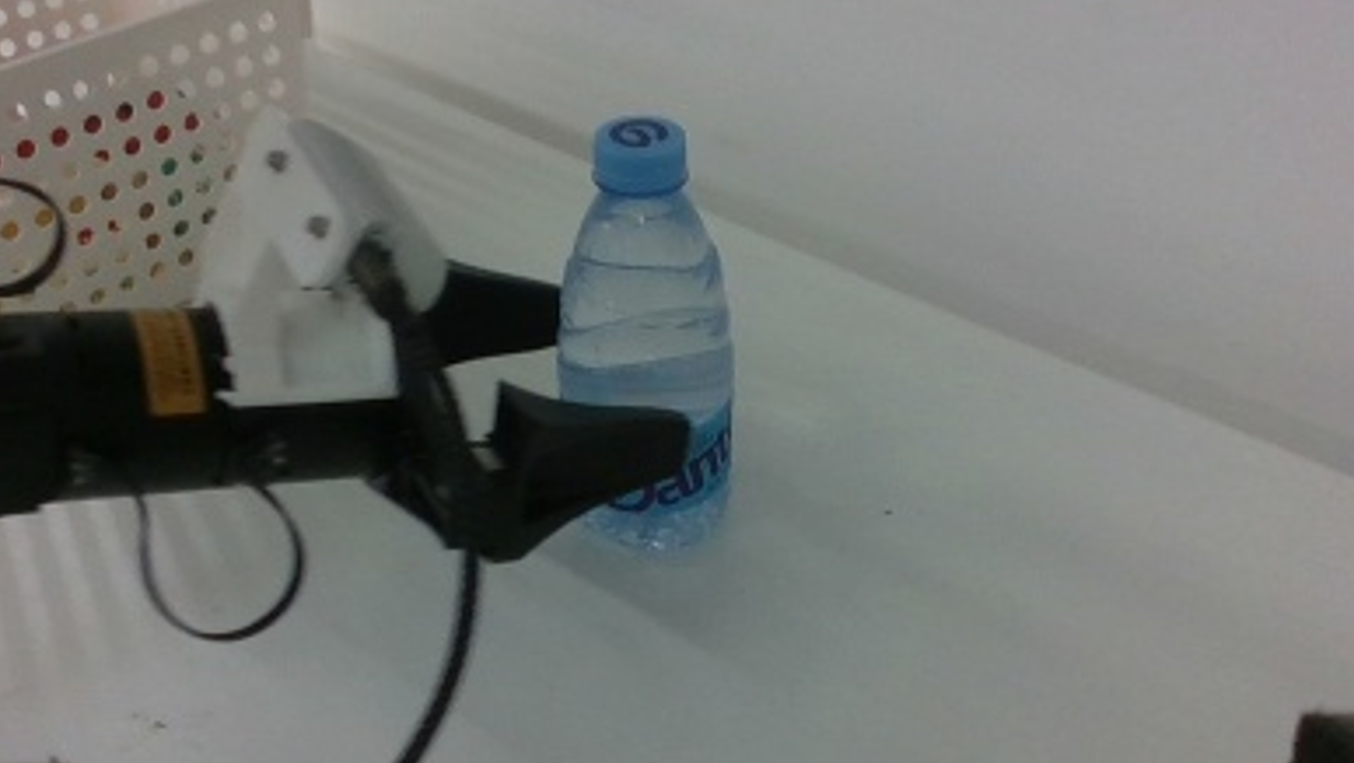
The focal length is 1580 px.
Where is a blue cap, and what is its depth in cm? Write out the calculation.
Pixel: (638, 141)
Edge pixels: (596, 155), (683, 155)
Size in pixels = 683 - 596 = 87 px
Physical size: about 2.9 cm
Distance = focal length * physical size / size in pixels = 1580 * 2.9 / 87 = 52.7 cm
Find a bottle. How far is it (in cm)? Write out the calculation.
Pixel: (645, 337)
Edge pixels: (645, 117), (645, 551)
Size in pixels = 551 - 117 = 434 px
Physical size: about 16.1 cm
Distance = focal length * physical size / size in pixels = 1580 * 16.1 / 434 = 58.6 cm
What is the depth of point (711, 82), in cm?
82.3
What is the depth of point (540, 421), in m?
0.464
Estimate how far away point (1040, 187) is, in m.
0.724
